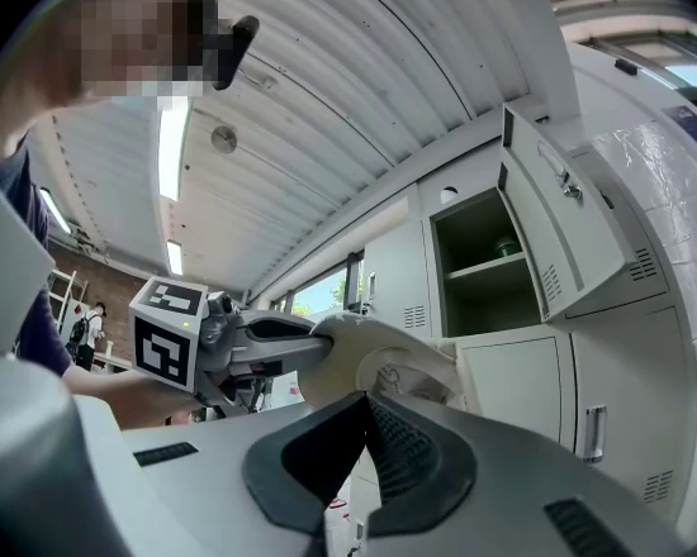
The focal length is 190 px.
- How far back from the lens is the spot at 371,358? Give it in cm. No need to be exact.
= 21
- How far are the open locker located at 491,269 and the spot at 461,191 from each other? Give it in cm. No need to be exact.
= 90
